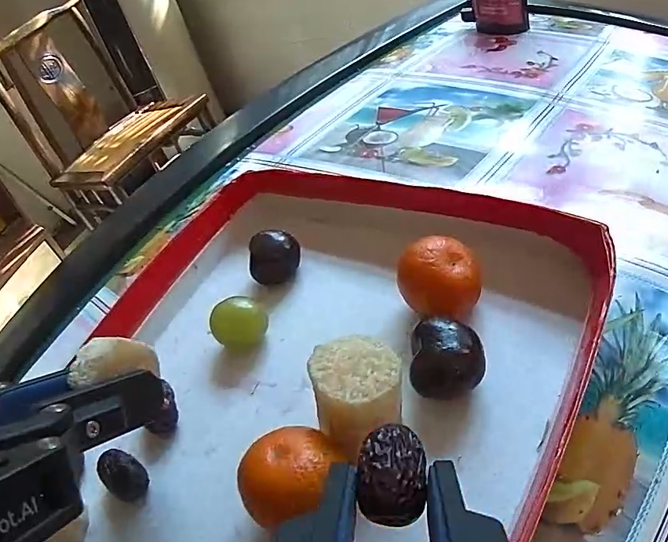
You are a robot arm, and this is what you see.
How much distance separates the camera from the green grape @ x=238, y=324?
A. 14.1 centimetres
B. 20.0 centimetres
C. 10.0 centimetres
B. 20.0 centimetres
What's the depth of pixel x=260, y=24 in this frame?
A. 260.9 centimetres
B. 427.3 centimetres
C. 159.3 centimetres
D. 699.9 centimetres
C. 159.3 centimetres
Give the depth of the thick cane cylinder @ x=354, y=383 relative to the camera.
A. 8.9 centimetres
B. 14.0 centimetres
B. 14.0 centimetres
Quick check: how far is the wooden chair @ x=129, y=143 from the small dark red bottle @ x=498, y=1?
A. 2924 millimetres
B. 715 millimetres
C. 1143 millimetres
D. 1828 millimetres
C. 1143 millimetres
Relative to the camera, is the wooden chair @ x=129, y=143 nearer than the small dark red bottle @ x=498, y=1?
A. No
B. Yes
A. No
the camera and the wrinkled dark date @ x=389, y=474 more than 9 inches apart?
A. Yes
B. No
B. No
